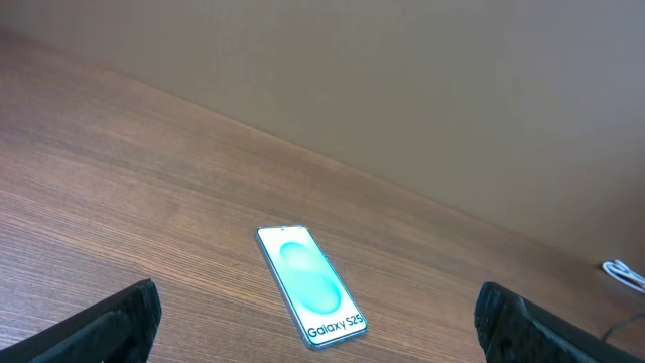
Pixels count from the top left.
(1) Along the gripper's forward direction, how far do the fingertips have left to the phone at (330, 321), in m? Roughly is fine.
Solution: 0.15 metres.
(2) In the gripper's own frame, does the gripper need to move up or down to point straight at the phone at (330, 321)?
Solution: Down.
